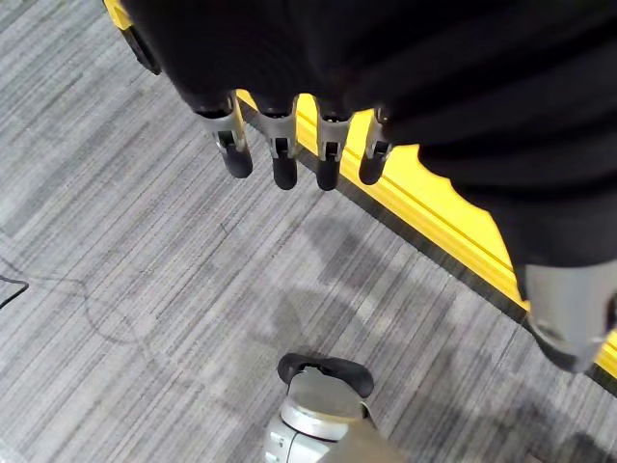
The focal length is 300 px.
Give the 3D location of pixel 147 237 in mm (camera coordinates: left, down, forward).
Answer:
(335, -24, 612)

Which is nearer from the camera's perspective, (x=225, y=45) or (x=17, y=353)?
(x=225, y=45)

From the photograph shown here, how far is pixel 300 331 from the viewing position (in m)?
0.60

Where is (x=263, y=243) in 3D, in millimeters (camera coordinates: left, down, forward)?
(105, -13, 623)

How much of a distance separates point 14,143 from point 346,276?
743 mm

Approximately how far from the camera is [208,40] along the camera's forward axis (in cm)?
6.9

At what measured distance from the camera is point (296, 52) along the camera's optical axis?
0.220ft

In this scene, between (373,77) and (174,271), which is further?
(174,271)

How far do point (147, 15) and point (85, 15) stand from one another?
36.79 inches

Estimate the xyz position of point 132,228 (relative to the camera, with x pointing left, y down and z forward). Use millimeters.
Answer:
(367, -44, 613)

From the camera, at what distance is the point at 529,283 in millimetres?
111

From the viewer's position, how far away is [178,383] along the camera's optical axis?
0.57 meters

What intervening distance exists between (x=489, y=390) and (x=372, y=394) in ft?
0.76

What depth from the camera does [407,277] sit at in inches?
24.61

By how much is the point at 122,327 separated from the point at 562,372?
2.856 feet

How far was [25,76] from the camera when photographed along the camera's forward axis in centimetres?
65.5

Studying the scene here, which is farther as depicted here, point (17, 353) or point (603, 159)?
point (17, 353)

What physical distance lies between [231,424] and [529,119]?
0.64 meters

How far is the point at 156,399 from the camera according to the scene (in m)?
0.56

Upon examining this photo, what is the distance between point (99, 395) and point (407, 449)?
1.891 ft

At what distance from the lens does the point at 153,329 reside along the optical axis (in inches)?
22.93
